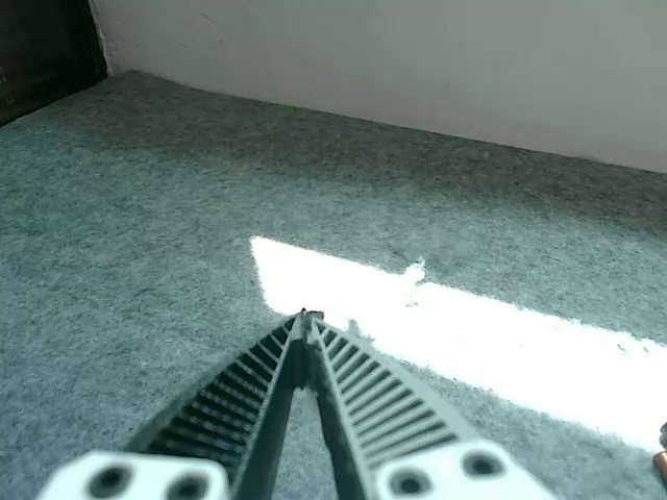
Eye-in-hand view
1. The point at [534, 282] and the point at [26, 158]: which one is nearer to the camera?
The point at [534, 282]
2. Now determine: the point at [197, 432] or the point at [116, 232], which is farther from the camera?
The point at [116, 232]
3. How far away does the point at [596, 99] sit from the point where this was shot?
~386 mm
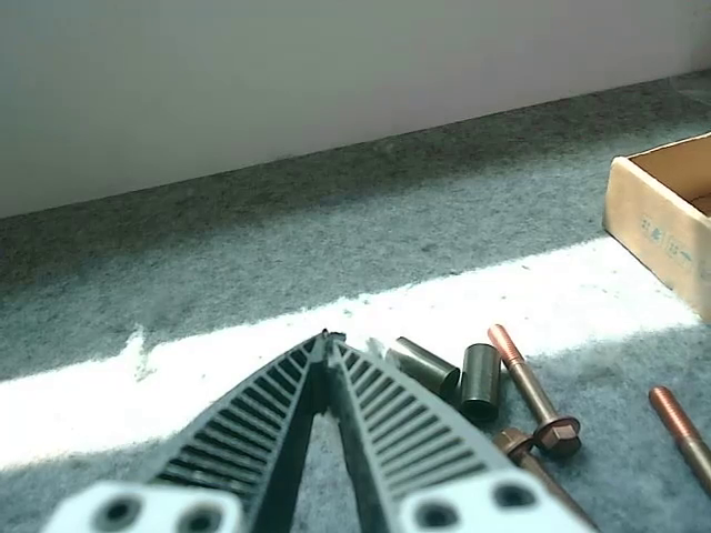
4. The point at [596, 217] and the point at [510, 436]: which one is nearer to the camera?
The point at [510, 436]
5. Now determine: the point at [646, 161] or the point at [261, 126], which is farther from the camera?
The point at [261, 126]
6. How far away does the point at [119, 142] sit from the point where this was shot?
~420 mm
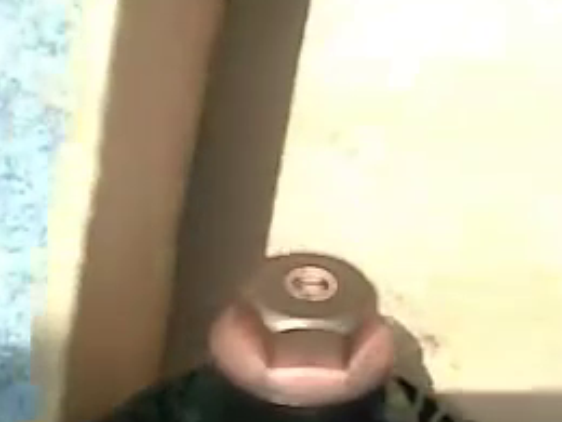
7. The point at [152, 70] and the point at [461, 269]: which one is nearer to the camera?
The point at [152, 70]
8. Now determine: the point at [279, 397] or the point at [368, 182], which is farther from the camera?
The point at [368, 182]
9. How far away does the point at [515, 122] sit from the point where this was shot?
~142 mm
